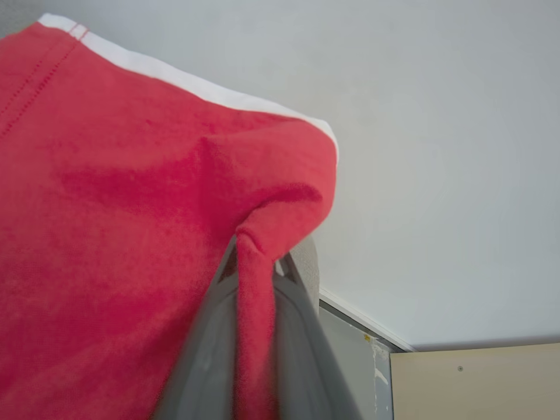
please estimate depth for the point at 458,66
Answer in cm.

27.8 cm.

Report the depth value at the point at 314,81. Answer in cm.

30.8 cm.

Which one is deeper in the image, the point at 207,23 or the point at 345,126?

The point at 345,126.

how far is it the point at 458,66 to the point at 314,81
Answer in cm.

13.7 cm.

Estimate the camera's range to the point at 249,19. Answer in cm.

27.3 cm.

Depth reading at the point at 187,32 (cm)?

28.5 cm.

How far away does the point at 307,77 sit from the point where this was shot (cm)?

30.6 cm.

